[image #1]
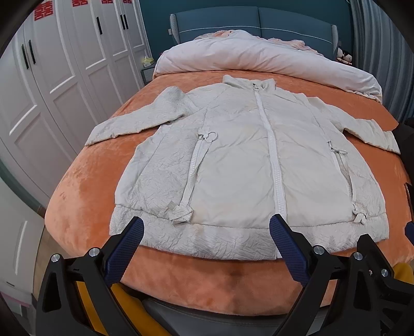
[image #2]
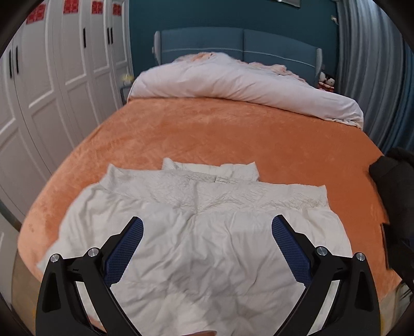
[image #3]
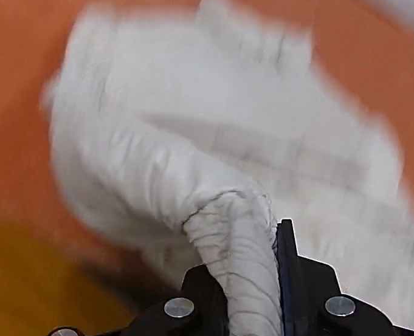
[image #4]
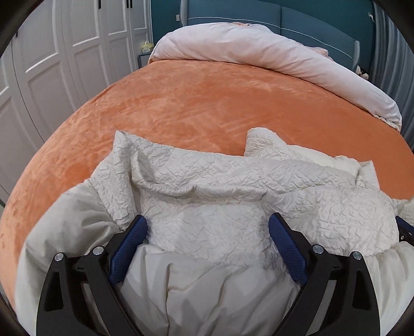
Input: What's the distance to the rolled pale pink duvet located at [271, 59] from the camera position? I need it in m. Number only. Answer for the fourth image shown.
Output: 0.558
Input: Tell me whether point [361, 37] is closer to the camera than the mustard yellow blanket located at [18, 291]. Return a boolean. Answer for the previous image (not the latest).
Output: False
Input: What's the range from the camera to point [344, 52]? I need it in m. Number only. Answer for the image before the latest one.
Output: 0.826
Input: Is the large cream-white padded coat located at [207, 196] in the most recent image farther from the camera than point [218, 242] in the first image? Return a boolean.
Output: False
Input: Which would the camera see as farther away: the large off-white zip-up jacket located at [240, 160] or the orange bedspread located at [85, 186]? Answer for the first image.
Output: orange bedspread
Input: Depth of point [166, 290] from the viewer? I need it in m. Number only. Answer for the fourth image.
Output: 0.066
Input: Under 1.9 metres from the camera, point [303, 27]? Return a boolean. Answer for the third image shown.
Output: True
